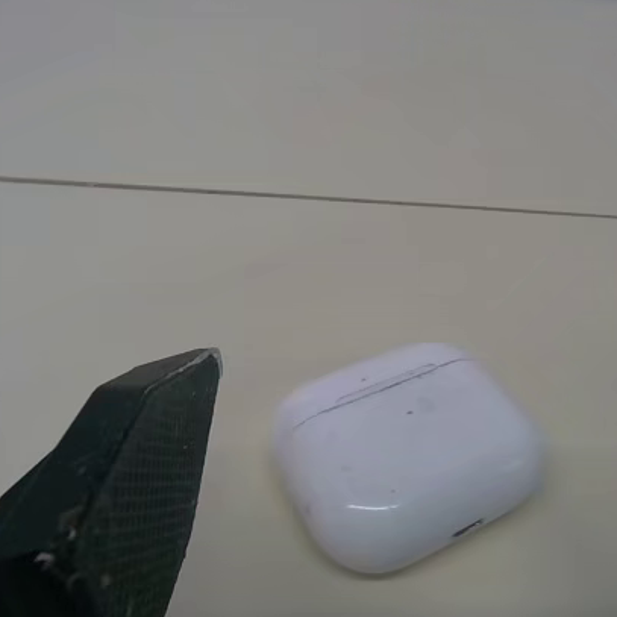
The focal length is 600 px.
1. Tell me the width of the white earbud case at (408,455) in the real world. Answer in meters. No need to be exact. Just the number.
0.06
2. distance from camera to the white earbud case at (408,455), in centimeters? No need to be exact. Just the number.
13
